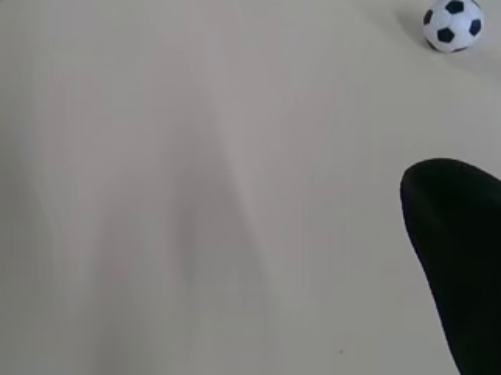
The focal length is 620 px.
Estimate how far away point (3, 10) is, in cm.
22.1
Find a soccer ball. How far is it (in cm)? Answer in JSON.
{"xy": [452, 25], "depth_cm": 25.0}
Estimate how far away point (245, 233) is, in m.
0.17
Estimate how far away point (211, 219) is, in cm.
17.7
